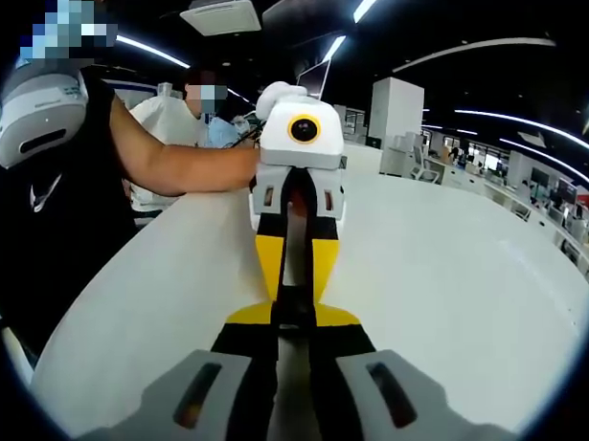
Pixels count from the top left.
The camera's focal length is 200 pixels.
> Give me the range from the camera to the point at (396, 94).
139.3 in
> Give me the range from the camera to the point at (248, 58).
137.6 in
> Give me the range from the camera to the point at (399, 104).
142.9 in
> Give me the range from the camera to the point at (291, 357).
3.9 in
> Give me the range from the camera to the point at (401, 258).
7.7 in
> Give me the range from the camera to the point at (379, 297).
5.7 in
